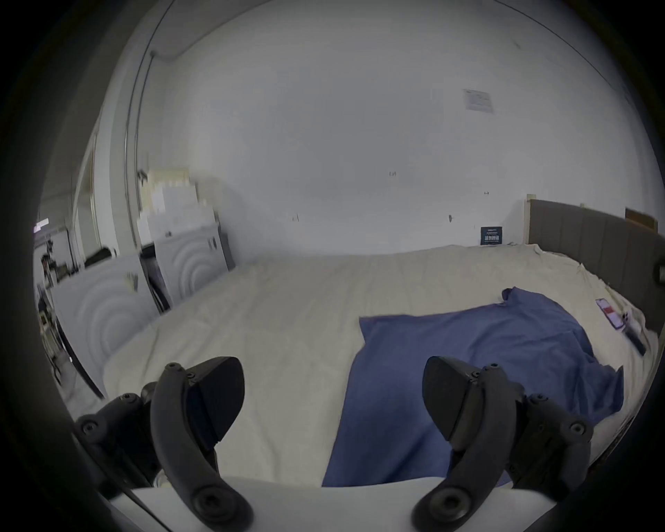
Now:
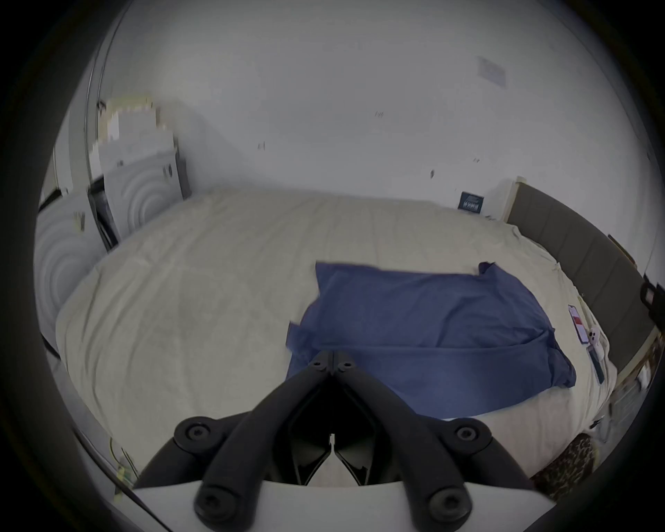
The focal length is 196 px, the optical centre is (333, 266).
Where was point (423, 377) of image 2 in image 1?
hidden
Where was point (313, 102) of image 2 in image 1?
[333, 174]
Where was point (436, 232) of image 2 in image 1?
[461, 273]
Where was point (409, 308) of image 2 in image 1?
[441, 344]
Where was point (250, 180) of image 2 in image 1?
[288, 251]
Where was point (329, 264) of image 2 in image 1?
[370, 318]
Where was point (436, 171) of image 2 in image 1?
[452, 215]
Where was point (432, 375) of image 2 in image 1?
hidden
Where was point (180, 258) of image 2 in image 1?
[238, 322]
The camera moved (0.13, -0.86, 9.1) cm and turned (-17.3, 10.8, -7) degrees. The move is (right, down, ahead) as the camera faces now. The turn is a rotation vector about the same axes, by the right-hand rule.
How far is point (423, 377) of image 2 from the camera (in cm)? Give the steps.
Match in image 1: hidden, so can't triangulate
Estimated depth ~ 24.9 cm
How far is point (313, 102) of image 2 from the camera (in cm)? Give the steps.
Match in image 1: (333, 174)
Lens distortion: too large to triangulate
Estimated depth ~ 77.9 cm
